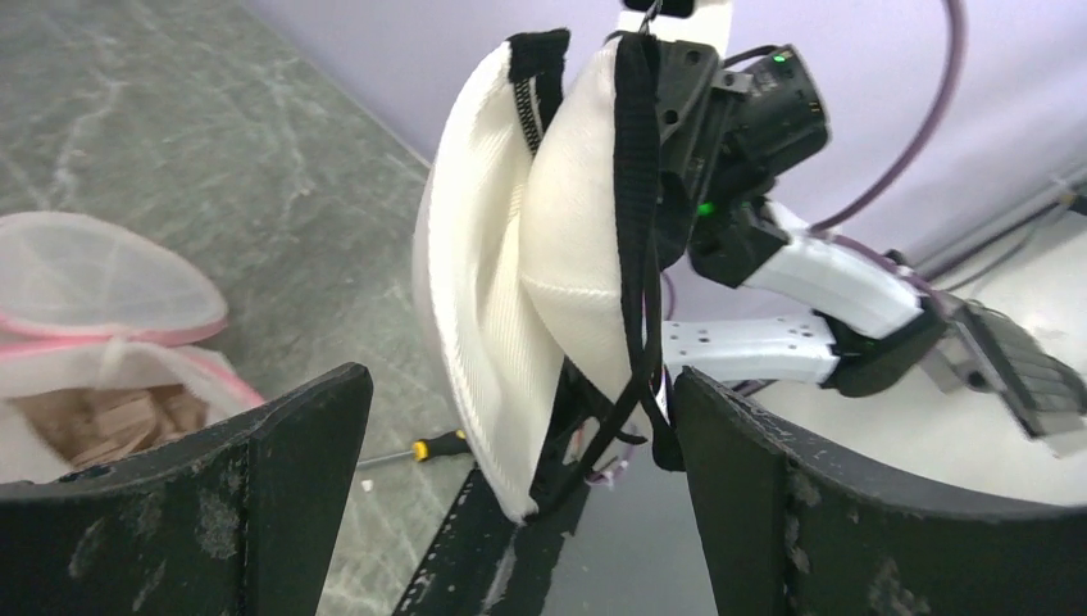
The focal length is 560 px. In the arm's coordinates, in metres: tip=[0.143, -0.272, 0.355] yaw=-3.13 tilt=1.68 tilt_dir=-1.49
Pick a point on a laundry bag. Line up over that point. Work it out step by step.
Laundry bag: at (110, 385)
Spot straight below the gripper: (508, 386)
Error right in the image ≈ -0.127 m
Error up in the image ≈ 0.110 m
Image right, in the arm's axes = (cos(yaw), sin(yaw)) = (cos(-3.13), sin(-3.13)) = (-1.000, -0.012)
Image up, in the arm's axes = (-sin(yaw), cos(yaw)) = (0.012, -1.000)
Move = error right * image right + error up * image up = -0.127 * (-1.000, -0.012) + 0.110 * (0.012, -1.000) = (0.128, -0.108) m
New position = tip + move = (0.143, -0.272) + (0.128, -0.108) = (0.271, -0.380) m
Distance to move = sqrt(0.128^2 + (-0.108)^2) = 0.167 m
Lined up before moving (within 0.02 m)? 0.167 >= 0.02, so no
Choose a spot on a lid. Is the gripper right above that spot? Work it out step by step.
Lid: at (96, 282)
Spot straight below the gripper: (508, 386)
Error right in the image ≈ -0.184 m
Error up in the image ≈ 0.213 m
Image right, in the arm's axes = (cos(yaw), sin(yaw)) = (cos(-3.13), sin(-3.13)) = (-1.000, -0.012)
Image up, in the arm's axes = (-sin(yaw), cos(yaw)) = (0.012, -1.000)
Move = error right * image right + error up * image up = -0.184 * (-1.000, -0.012) + 0.213 * (0.012, -1.000) = (0.187, -0.211) m
New position = tip + move = (0.143, -0.272) + (0.187, -0.211) = (0.330, -0.483) m
Distance to move = sqrt(0.187^2 + (-0.211)^2) = 0.282 m
Lined up (within 0.02 m)? 0.282 >= 0.02, so no
